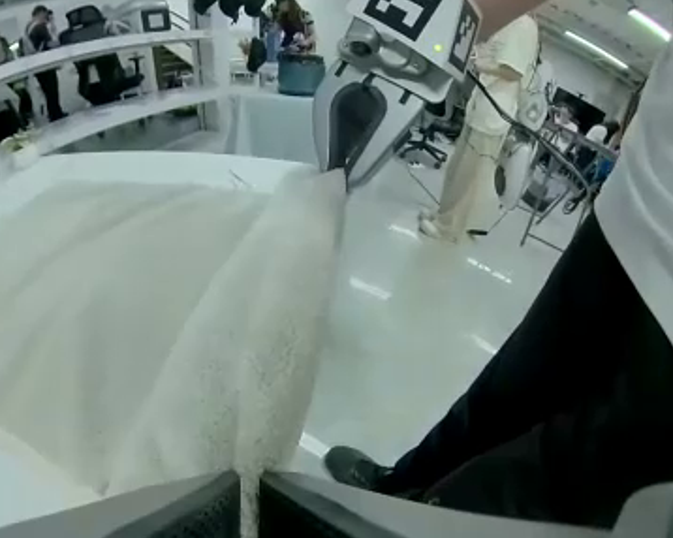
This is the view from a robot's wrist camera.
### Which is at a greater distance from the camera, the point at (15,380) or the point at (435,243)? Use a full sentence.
Between the point at (15,380) and the point at (435,243), the more distant from the lens is the point at (435,243).

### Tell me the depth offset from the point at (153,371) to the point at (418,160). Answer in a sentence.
The distance from the camera to the point at (418,160) minus the distance to the point at (153,371) comes out to 311.0 centimeters.

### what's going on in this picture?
two grippers are holding a pale cloth at the edge of a white table, with people standing and sitting around a bright room.

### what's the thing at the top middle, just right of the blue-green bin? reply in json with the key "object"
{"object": "robot gripper"}

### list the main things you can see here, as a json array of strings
["white cloth", "white table", "robot gripper", "gripper jaws", "black and white marker", "people", "office chair", "dark shoe", "shiny floor", "ceiling lights"]

